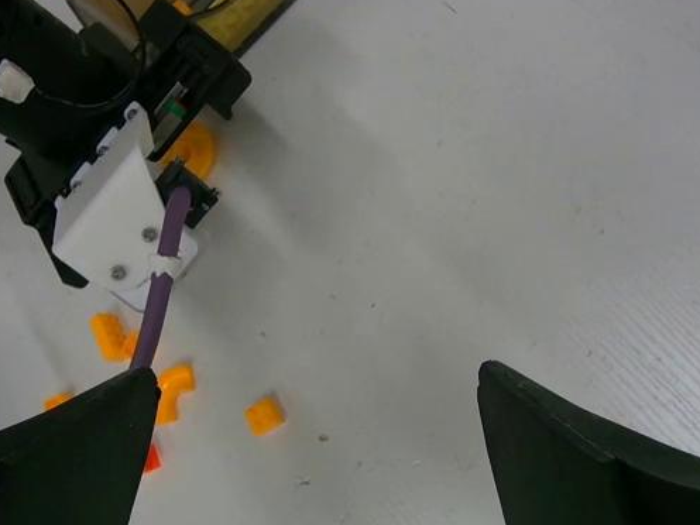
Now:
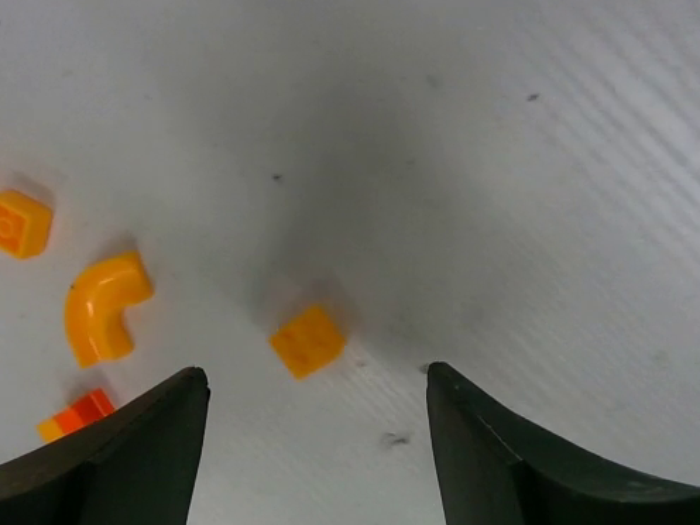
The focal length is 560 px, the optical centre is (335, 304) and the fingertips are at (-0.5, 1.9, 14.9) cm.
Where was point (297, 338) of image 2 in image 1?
[257, 411]
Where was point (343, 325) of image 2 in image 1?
[284, 409]
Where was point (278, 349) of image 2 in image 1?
[247, 416]
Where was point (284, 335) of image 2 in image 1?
[251, 409]
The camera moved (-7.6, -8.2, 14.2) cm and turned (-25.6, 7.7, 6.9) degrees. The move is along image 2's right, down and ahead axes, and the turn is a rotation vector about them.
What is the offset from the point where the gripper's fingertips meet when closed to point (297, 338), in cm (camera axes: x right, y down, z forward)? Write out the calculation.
Match in image 1: (257, 411)
Lens distortion: small
Without the rotation = (257, 411) rotated by (25.6, -7.7, -6.9) degrees = (174, 170)
Shift in y = 170 − 338 = -168 px
Pixels from centre = 170 − 304 = -134 px
Depth = (focal length × move down − pixels from centre × move ahead) ÷ shift = (560 × (-8.2) − (-134) × 14.2) ÷ (-168) = (-4592 − (-1902.8)) ÷ (-168) = -2689.2 ÷ (-168) = 16.0 cm
Right of the camera = (x − centre x) × depth ÷ focal length = (297 − 335) × 16.0 ÷ 560 = -1.1 cm
Down from the camera = (y − centre y) × depth ÷ focal length = (338 − 304) × 16.0 ÷ 560 = 1.0 cm
From the fingertips = (right, down, depth) − fingertips = (-1.1, 1.0, 16.0) − (-0.5, 1.9, 14.9) = (-0.6, -0.9, 1.1) cm
If I closed now, would that point be between the fingertips? maybe
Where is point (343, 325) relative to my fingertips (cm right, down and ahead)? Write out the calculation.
Match in image 1: (284, 409)
Lens distortion: small
Without the rotation = (284, 409) rotated by (25.6, -7.7, -6.9) degrees = (202, 164)
Shift in y = 164 − 325 = -161 px
Pixels from centre = 164 − 304 = -140 px
Depth = (focal length × move down − pixels from centre × move ahead) ÷ shift = (560 × (-8.2) − (-140) × 14.2) ÷ (-161) = (-4592 − (-1988)) ÷ (-161) = -2604 ÷ (-161) = 16.2 cm
Right of the camera = (x − centre x) × depth ÷ focal length = (343 − 335) × 16.2 ÷ 560 = 0.2 cm
Down from the camera = (y − centre y) × depth ÷ focal length = (325 − 304) × 16.2 ÷ 560 = 0.6 cm
From the fingertips = (right, down, depth) − fingertips = (0.2, 0.6, 16.2) − (-0.5, 1.9, 14.9) = (0.7, -1.3, 1.3) cm
If I closed now, would that point be between the fingertips? no
